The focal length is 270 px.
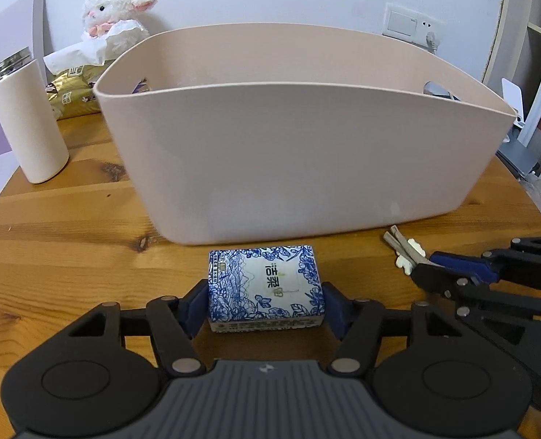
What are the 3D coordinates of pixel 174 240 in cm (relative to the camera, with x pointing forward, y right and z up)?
(17.5, -6.5, -1.4)

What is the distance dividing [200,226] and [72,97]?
0.370 metres

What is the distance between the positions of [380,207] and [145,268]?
16.7 centimetres

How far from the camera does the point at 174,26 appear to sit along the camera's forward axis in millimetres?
445

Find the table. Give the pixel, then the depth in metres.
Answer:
[66, 238], 0.185 metres

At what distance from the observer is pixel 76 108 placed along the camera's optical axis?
1.078 feet

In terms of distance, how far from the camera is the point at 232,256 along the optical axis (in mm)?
154

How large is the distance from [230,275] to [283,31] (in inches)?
9.97

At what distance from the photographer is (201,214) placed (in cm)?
15.2

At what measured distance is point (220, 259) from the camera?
151 millimetres

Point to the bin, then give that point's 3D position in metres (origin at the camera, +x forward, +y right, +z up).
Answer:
[302, 140], at (0.118, 0.014, 0.036)

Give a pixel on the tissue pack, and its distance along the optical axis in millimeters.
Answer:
[265,286], 140 millimeters

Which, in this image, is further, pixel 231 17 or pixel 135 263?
pixel 231 17

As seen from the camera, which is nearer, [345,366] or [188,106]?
[345,366]

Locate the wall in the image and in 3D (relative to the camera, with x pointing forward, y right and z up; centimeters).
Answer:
(266, 6), at (43.9, -0.7, 44.8)

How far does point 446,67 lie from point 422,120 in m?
0.182

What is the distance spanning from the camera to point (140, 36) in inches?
14.76

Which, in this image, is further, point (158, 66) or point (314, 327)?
point (158, 66)

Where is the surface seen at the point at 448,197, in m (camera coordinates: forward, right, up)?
(0.184, 0.143, 0.018)

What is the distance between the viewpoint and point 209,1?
0.415 metres

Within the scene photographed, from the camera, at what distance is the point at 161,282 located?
0.168 meters
